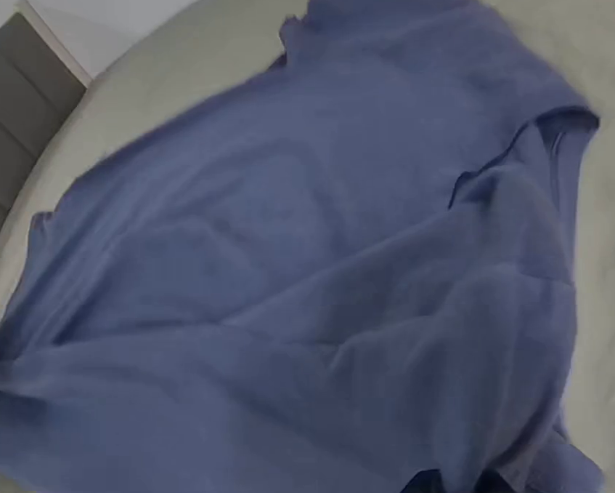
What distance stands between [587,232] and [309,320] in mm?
145

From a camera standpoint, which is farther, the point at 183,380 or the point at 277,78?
the point at 277,78

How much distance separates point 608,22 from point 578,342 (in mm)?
264

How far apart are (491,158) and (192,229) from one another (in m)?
0.21

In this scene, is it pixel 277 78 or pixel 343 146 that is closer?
pixel 343 146

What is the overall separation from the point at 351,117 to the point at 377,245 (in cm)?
11.7

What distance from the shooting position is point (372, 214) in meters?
0.23

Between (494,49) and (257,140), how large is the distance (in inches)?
7.38

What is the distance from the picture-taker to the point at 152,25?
3.454 feet

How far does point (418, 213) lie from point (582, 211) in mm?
84

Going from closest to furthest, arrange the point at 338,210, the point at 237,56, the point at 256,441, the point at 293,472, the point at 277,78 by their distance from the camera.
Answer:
1. the point at 293,472
2. the point at 256,441
3. the point at 338,210
4. the point at 277,78
5. the point at 237,56

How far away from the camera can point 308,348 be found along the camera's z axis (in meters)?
0.21

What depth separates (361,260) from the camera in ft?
0.69

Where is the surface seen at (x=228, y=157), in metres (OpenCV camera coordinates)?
(-0.066, -0.071, 0.333)

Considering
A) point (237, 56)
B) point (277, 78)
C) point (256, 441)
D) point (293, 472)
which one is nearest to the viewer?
point (293, 472)

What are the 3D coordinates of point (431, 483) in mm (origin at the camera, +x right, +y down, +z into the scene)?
(27, 57, 85)

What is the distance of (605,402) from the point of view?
0.387 ft

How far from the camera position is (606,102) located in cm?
19.0

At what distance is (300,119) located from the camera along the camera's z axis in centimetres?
31.3

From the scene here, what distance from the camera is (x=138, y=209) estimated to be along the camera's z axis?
1.228ft

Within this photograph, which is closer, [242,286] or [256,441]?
[256,441]

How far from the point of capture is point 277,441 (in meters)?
0.20

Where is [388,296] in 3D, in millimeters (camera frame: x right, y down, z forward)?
(38, 23, 192)
